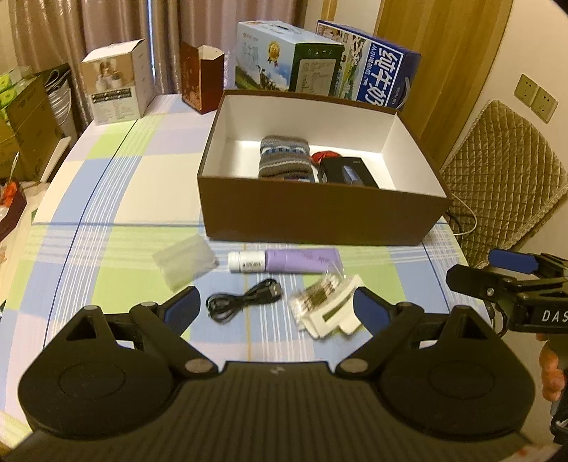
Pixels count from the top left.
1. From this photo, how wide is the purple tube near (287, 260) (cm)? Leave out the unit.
3.1
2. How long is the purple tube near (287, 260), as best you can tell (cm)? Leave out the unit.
15.4
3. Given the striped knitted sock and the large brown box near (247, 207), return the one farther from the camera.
striped knitted sock
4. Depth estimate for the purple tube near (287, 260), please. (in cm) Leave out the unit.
33.7
